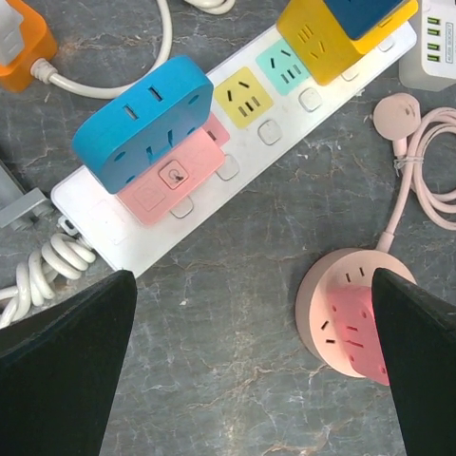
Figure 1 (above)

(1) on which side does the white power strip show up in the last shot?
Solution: left
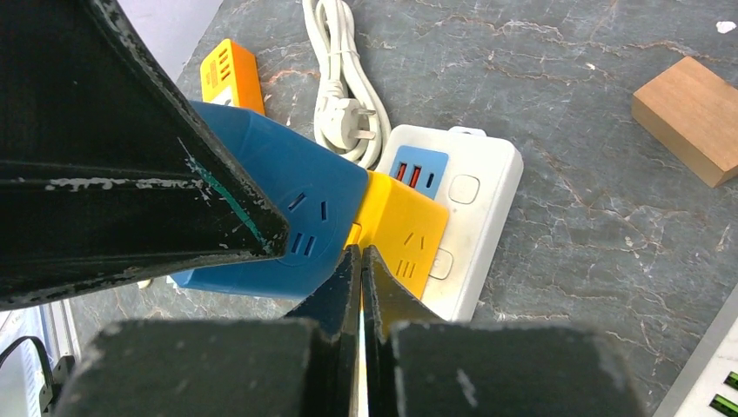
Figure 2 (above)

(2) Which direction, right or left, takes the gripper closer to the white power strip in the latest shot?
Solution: right
